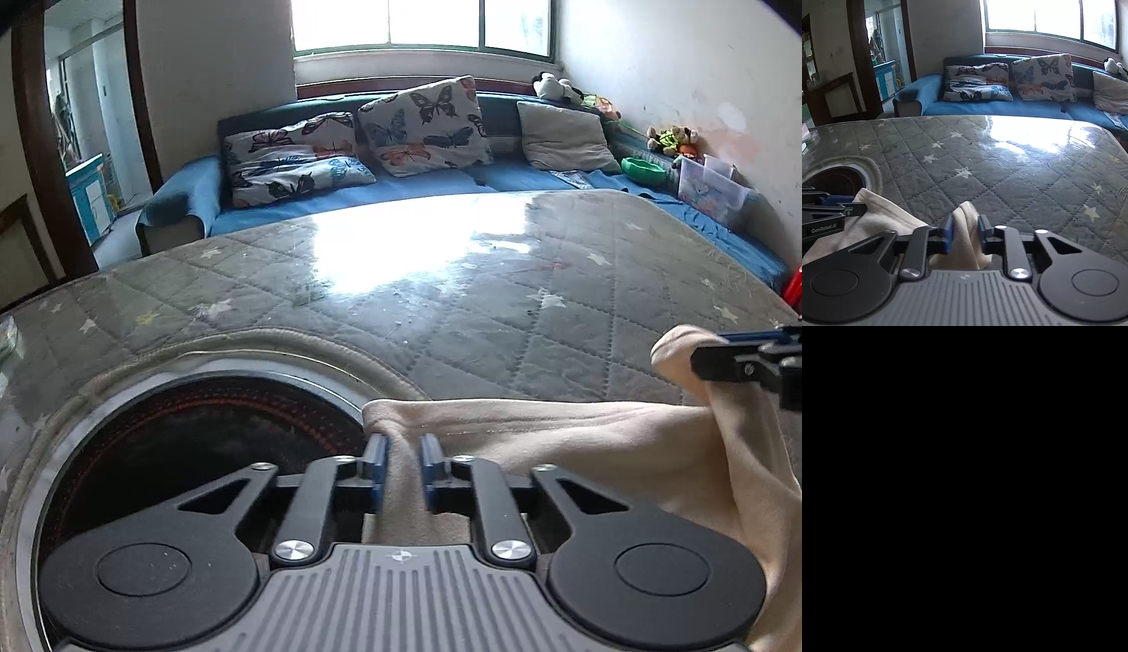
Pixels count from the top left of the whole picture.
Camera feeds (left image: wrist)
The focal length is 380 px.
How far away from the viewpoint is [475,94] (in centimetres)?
151.4

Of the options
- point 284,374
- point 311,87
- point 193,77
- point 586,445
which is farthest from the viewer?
point 311,87

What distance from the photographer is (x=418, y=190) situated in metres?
1.360

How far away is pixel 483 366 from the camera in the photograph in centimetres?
21.0

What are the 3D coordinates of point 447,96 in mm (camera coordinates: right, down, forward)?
(204, -1242, 1485)

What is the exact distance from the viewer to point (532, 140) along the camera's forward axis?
67.57 inches

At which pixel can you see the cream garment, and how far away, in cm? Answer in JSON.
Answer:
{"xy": [576, 442], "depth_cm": 15.4}

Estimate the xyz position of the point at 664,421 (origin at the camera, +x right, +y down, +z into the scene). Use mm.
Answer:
(127, 33, 147)

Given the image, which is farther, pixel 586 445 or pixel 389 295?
pixel 389 295

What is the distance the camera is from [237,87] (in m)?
1.335

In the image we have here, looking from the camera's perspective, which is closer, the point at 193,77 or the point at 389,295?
the point at 389,295

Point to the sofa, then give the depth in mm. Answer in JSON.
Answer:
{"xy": [452, 180], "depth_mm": 1450}

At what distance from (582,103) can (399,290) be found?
243.7 cm

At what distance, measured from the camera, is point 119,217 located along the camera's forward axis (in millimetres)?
2587

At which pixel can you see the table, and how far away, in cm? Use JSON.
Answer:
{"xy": [501, 311], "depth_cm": 24.9}

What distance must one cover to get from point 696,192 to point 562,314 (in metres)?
1.892

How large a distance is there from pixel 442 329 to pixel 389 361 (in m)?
0.043

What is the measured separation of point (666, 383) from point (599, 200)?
0.351m

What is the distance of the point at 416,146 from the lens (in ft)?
5.114

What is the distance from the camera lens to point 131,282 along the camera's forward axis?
0.308 meters
